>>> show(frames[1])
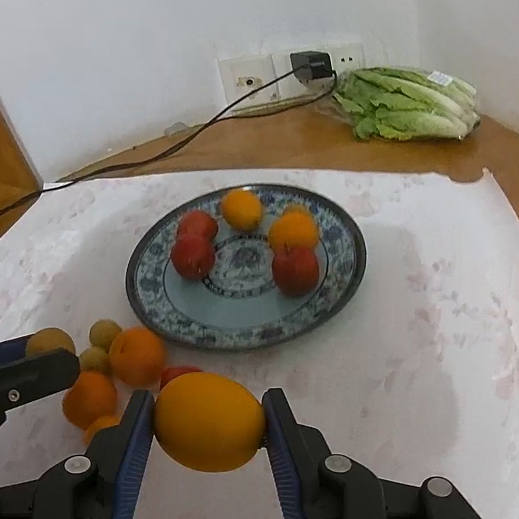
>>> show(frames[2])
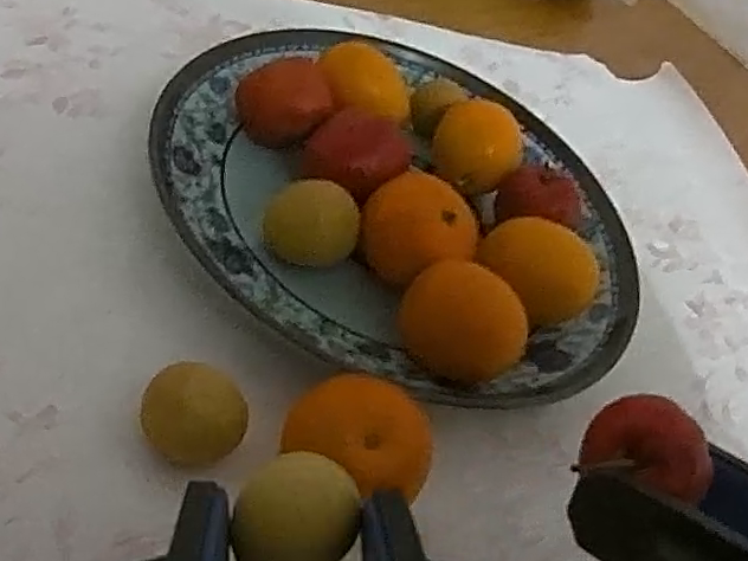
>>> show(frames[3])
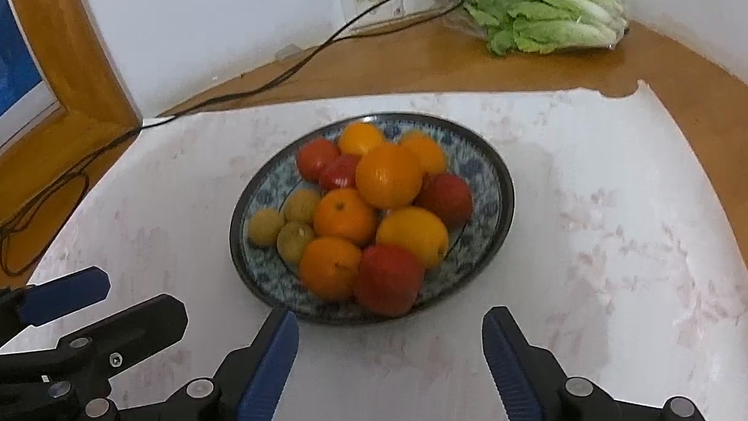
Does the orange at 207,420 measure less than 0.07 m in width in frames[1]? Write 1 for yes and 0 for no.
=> 1
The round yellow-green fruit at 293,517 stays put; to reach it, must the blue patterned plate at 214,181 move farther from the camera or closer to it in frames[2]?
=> closer
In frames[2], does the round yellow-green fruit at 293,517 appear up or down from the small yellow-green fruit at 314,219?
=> down
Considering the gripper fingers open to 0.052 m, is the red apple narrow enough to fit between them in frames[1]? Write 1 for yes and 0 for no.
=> 1
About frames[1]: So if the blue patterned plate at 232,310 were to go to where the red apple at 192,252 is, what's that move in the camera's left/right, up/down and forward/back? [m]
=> left 0.028, up 0.041, forward 0.008
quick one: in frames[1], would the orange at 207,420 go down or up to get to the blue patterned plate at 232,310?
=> up
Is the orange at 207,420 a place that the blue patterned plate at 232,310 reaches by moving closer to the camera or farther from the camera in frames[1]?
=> closer
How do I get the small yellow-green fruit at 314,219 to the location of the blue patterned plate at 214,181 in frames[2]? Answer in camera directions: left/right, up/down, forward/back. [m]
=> left 0.030, up 0.015, forward 0.023
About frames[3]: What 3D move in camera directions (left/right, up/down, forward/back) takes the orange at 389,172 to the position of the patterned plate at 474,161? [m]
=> right 0.056, up 0.014, forward 0.050
